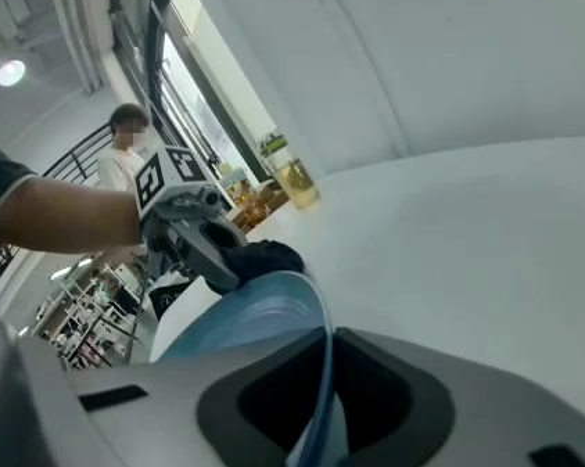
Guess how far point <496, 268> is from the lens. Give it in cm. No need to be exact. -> 11 centimeters
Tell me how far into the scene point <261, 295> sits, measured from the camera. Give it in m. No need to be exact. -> 0.19 meters
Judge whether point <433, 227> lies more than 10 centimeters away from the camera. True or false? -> True
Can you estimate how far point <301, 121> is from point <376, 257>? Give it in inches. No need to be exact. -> 20 inches
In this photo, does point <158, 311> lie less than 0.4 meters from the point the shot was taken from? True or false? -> False
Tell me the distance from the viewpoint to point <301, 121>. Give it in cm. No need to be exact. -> 57 centimeters
